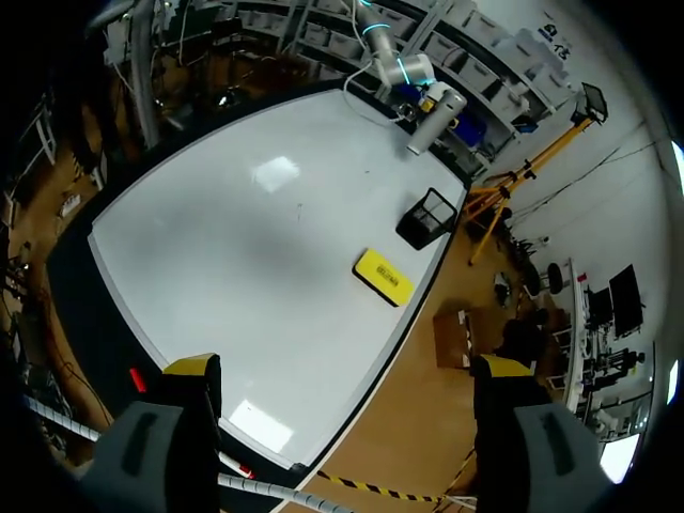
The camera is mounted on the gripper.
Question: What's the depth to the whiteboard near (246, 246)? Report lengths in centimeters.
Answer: Somewhere near 33.7cm.

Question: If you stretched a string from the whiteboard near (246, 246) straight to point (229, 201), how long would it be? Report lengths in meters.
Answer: 0.097m or so.

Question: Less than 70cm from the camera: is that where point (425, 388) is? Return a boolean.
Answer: false

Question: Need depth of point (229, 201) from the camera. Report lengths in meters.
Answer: Roughly 0.352m.

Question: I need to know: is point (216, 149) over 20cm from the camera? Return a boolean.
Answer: true

